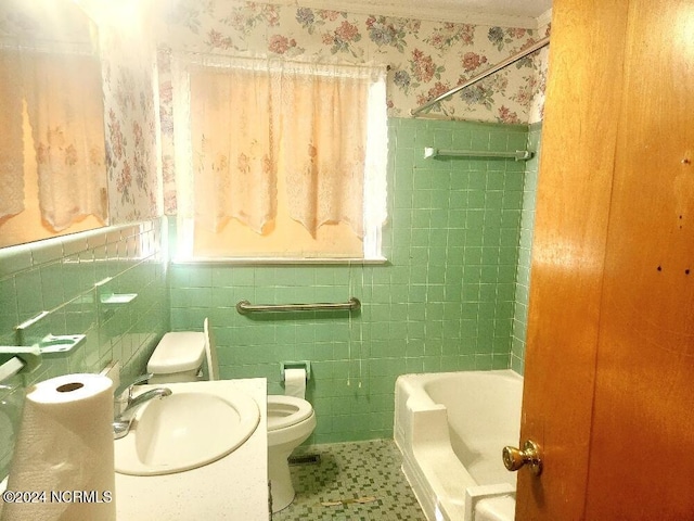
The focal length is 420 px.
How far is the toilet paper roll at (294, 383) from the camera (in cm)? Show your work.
Opposite edges: (295, 368), (295, 397)
Real span ≈ 15.3 cm
Span in the image = 397 - 368 = 29 px
Depth = focal length · real span / span in the image = 420 · 15.3 / 29 = 221.6 cm
